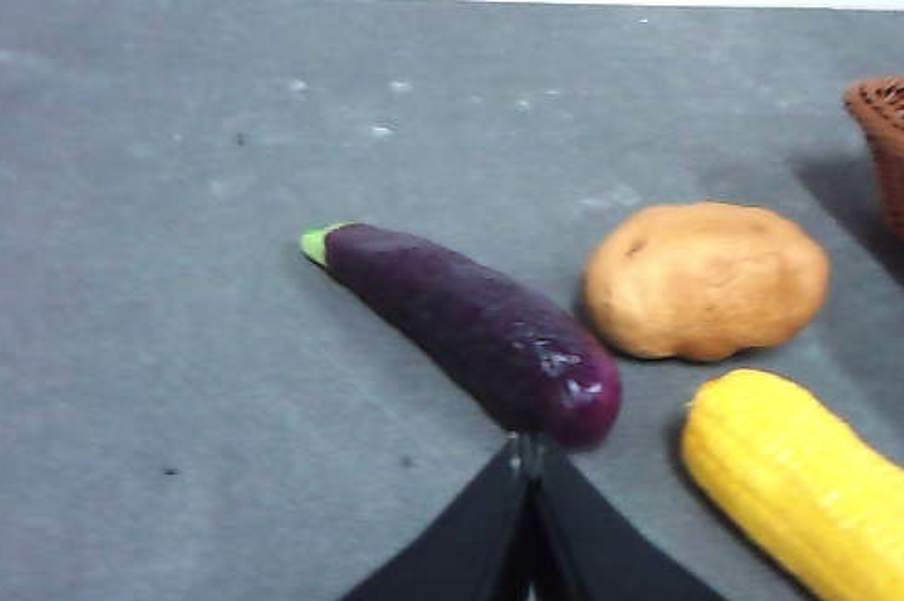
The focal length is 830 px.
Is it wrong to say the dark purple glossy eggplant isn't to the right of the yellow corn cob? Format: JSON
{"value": "no"}

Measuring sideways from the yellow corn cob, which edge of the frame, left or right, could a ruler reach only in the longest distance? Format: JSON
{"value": "left"}

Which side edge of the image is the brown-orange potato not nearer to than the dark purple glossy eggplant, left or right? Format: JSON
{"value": "left"}

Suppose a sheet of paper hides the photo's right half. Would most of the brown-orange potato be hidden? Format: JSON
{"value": "yes"}

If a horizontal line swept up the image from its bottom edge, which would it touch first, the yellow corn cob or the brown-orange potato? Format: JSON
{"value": "the yellow corn cob"}

